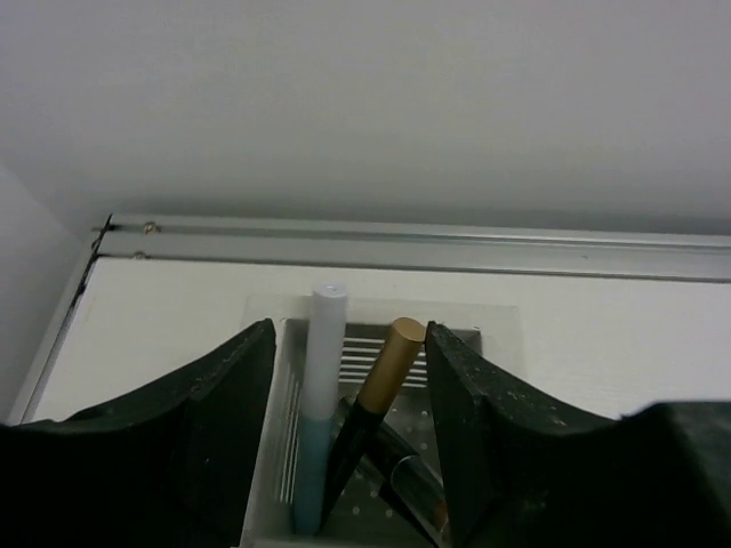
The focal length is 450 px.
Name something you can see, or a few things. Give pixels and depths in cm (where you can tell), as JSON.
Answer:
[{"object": "gold cap", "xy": [387, 370], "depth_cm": 15.9}, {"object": "shiny band", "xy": [414, 492]}]

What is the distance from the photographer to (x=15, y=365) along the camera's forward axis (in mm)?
390

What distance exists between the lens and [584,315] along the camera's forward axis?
1.010 feet

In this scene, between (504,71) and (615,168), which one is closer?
(504,71)

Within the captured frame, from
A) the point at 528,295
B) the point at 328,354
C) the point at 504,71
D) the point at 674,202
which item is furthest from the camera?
the point at 674,202

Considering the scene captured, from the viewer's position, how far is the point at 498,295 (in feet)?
1.043

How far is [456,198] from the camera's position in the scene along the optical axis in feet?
1.185

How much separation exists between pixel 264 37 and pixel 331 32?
4.0 centimetres

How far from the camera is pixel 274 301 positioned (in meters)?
0.174

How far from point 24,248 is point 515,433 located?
474 millimetres

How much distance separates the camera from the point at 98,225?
17.06 inches

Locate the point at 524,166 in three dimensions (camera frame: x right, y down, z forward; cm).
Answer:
(11.4, -8.0, 32.8)

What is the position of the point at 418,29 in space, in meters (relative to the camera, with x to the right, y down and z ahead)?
(0.027, -0.138, 0.249)

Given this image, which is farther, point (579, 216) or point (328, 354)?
point (579, 216)

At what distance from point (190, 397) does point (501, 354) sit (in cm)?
11.4

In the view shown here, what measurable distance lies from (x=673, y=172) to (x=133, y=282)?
1.330 ft

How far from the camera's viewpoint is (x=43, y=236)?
41.7cm

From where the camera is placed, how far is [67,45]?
0.895ft
